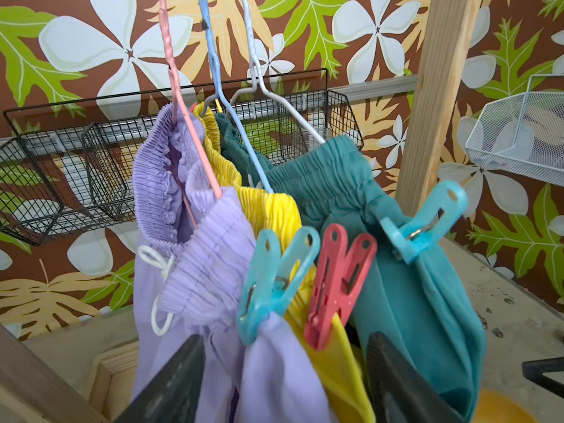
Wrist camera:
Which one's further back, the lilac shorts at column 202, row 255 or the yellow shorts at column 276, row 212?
the yellow shorts
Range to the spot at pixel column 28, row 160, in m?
approximately 0.439 m
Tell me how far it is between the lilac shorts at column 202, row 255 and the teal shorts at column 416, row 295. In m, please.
approximately 0.104 m
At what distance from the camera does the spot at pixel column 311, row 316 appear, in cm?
approximately 12.1 cm
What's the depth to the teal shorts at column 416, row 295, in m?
approximately 0.123 m
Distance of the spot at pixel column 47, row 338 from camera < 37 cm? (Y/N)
N
